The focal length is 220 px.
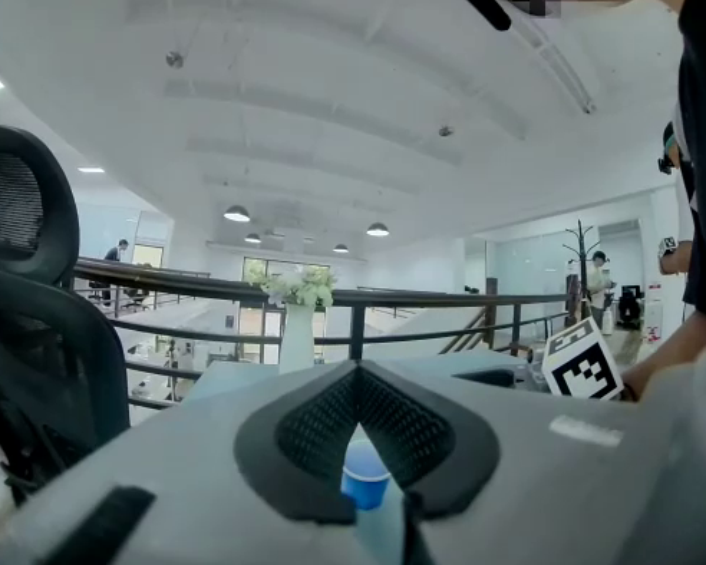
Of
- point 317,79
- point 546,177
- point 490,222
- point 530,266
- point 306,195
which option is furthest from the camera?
point 306,195

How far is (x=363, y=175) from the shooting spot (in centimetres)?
438.7

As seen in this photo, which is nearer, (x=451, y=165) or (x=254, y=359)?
(x=451, y=165)

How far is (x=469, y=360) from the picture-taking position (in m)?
0.88

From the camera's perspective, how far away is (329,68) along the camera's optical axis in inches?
76.18

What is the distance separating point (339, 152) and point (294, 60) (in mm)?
2002

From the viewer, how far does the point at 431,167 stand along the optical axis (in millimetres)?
3880

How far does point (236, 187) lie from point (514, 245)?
266.35 inches

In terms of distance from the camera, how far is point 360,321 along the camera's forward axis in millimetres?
1030

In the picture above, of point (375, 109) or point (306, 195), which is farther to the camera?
point (306, 195)

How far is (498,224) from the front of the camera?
3266mm

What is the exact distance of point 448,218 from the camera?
14.225ft

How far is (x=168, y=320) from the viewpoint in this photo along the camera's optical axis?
3.57 metres

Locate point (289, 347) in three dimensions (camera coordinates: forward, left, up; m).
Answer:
(0.524, 0.158, -0.165)

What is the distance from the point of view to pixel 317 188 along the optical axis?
15.981 feet

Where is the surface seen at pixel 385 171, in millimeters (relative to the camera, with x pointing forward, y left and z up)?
(4229, -700, 2375)

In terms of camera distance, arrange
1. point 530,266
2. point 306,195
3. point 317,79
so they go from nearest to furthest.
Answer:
point 317,79 < point 530,266 < point 306,195

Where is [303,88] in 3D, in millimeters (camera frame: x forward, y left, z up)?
(2272, 699, 2686)

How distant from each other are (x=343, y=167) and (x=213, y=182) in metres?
3.18

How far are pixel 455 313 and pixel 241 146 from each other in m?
4.88

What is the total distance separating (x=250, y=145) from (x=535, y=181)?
17.112 ft

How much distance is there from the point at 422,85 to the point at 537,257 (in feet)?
13.17

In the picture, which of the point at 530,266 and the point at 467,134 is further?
the point at 530,266
